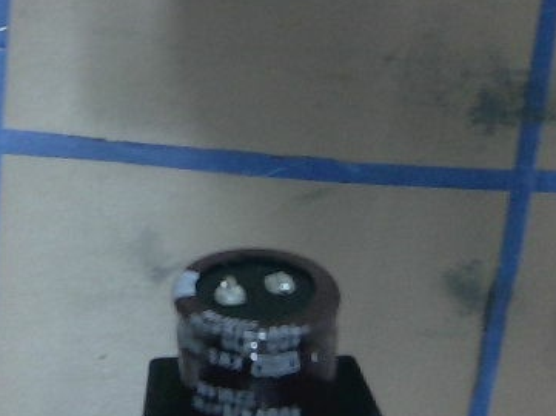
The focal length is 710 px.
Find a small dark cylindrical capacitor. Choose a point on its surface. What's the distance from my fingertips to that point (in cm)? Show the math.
Where the fingertips would meet: pixel (250, 400), depth ≈ 16.0 cm
Small dark cylindrical capacitor: pixel (257, 310), depth ≈ 13.1 cm
Forward = object depth - fingertip depth = 13.1 - 16.0 = -2.9 cm
Right of the fingertips ≈ -0.1 cm
Down from the fingertips ≈ -2.7 cm
Straight-line distance = √(forward² + right² + down²) = √((-2.9)² + (-0.1)² + (-2.7)²) = 4.0 cm
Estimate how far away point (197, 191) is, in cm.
32.3
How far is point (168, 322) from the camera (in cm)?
33.3
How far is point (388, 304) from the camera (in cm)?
33.7
